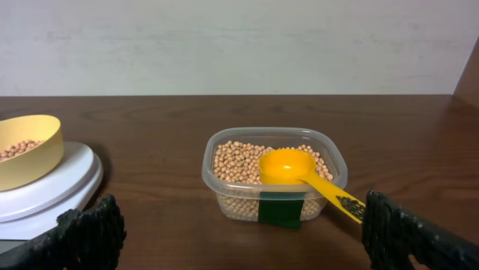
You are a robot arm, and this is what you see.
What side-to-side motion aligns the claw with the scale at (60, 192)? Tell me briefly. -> Close to 20.7 cm to the left.
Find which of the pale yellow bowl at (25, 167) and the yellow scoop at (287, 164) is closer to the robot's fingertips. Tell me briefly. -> Looks like the yellow scoop.
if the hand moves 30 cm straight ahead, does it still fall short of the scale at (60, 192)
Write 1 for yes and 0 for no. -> 0
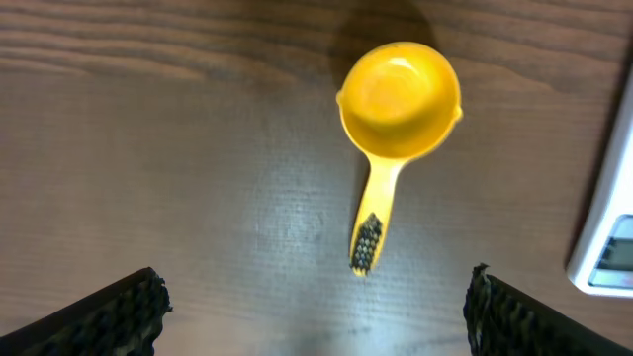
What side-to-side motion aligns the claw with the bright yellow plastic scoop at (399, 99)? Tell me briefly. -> Close to 5.0 cm to the right.
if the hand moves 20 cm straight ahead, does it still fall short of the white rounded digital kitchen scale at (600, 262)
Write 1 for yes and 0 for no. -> 0
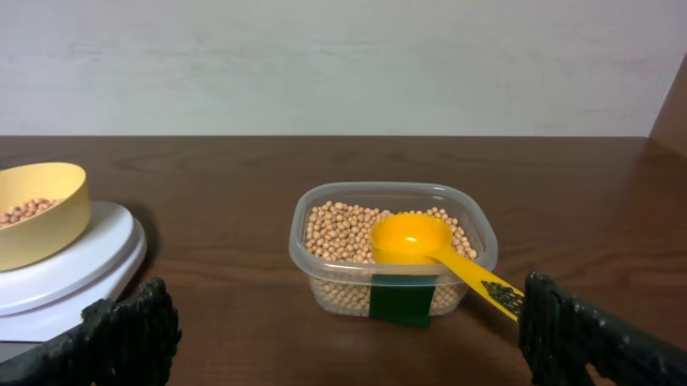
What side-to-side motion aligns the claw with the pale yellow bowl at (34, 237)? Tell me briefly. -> Close to 23.3 cm to the left.
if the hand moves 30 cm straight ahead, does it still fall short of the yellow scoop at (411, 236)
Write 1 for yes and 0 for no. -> 0
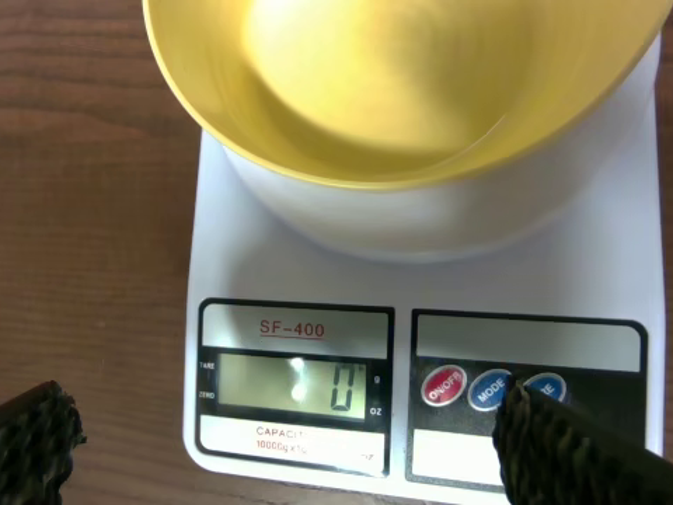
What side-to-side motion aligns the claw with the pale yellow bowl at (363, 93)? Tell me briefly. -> Close to 2.4 cm to the right.
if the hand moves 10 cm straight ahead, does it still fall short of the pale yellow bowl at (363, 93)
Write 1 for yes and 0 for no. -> 0
